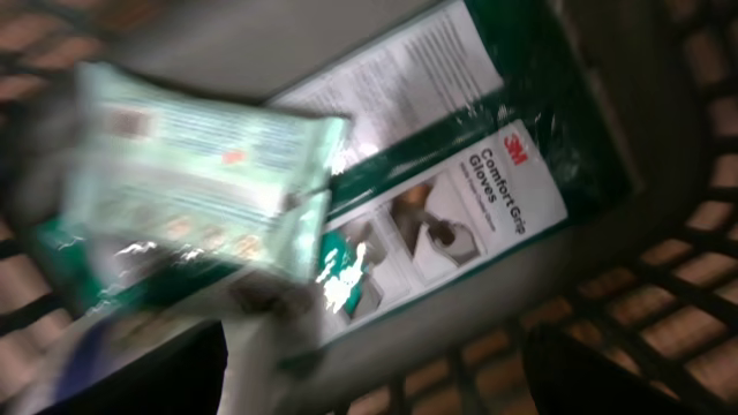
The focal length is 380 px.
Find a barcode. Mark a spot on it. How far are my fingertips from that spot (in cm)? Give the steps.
Where the fingertips would meet: at (368, 340), depth ~ 9.5 cm
Barcode: at (129, 121), depth ~ 18.5 cm
Forward = object depth - fingertip depth = 18.5 - 9.5 = 9.0 cm
Right of the fingertips ~ -12.0 cm
Down from the fingertips ~ -7.7 cm
Straight-line distance = sqrt(forward**2 + right**2 + down**2) = sqrt(9.0**2 + (-12.0)**2 + (-7.7)**2) = 16.9 cm
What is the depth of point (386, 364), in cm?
21.4
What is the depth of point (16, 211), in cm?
20.7
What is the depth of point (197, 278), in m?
0.202
